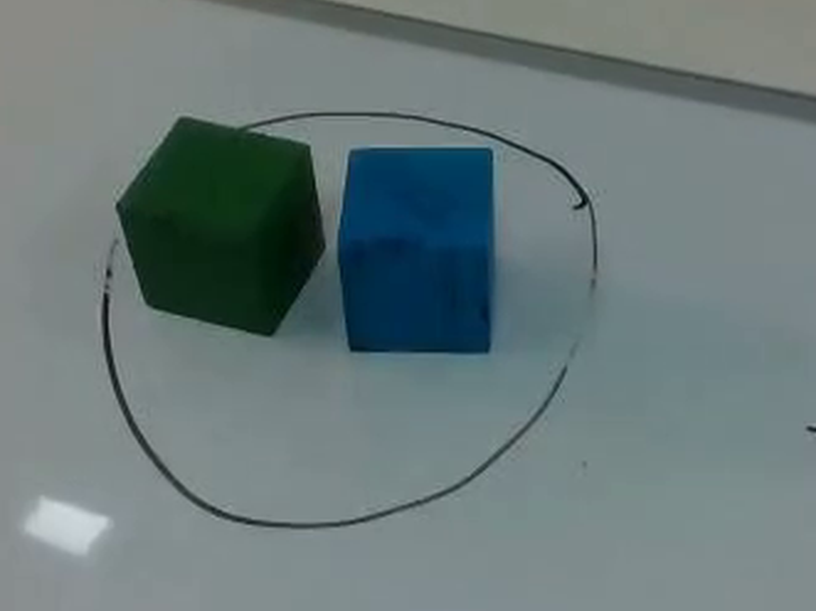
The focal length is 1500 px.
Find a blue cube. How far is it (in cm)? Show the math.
Location: (417, 205)
Edge pixels: (415, 149), (415, 351)
Span in the image = 351 − 149 = 202 px
Actual span ≈ 6.8 cm
Depth = focal length × actual span ÷ span in the image = 1500 × 6.8 ÷ 202 = 50.5 cm
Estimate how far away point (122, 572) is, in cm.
47.0
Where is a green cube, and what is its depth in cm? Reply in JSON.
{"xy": [220, 222], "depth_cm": 49.4}
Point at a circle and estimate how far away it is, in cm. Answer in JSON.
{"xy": [292, 432], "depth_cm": 50.4}
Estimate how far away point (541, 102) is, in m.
0.613
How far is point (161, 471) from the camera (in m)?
0.495
